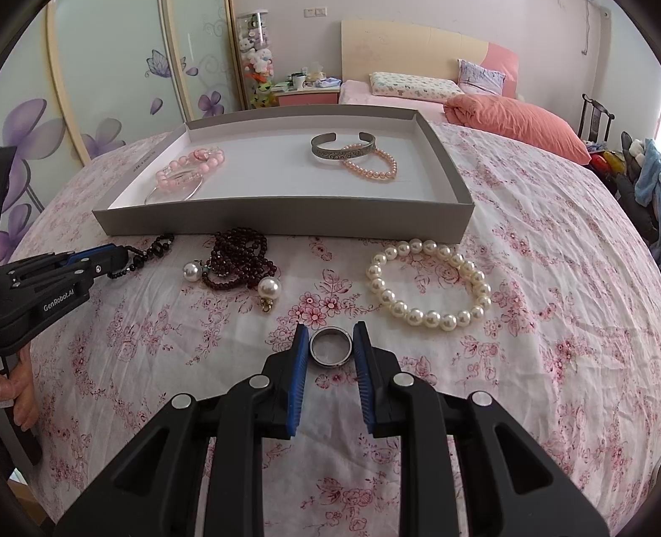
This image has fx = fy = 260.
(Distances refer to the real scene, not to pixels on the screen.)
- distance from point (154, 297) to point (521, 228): 0.288 m.
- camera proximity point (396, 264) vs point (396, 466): Point (396, 466).
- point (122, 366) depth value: 0.113 m.
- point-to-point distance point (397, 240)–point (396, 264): 0.019 m.
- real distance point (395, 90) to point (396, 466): 1.774 m.
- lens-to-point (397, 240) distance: 0.166 m.
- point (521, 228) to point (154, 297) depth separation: 0.031 m.
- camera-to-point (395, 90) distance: 1.322 m.
